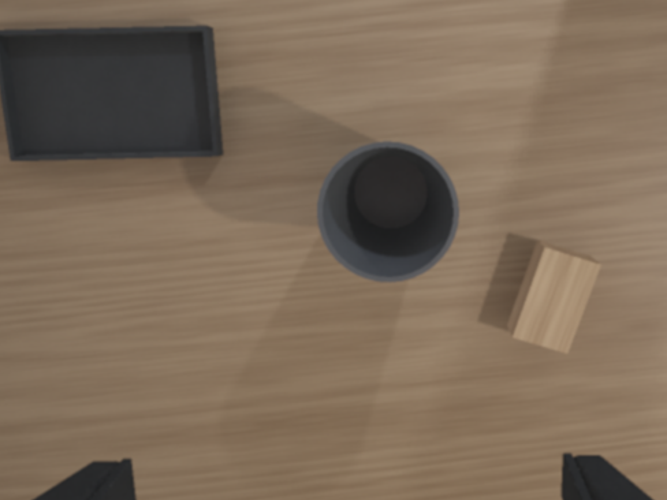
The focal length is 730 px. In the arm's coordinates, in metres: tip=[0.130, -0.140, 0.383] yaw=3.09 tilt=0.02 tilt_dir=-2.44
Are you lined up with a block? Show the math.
Block: pixel (552, 297)
Going straight down, the gripper lands at: (390, 180)
Offset right in the image ≈ 0.105 m
Offset up in the image ≈ -0.075 m
Image right, in the arm's axes = (cos(yaw), sin(yaw)) = (cos(3.09), sin(3.09)) = (-0.999, 0.052)
Image up, in the arm's axes = (-sin(yaw), cos(yaw)) = (-0.052, -0.999)
Move = offset right · image right + offset up · image up = 0.105 · (-0.999, 0.052) + (-0.075) · (-0.052, -0.999) = (-0.101, 0.080) m
Goal = tip + move = (0.130, -0.140) + (-0.101, 0.080) = (0.029, -0.060) m
Length of the move = √((-0.101)² + 0.080²) = 0.129 m
Lined up (within 0.02 m)? 0.129 ≥ 0.02, so no
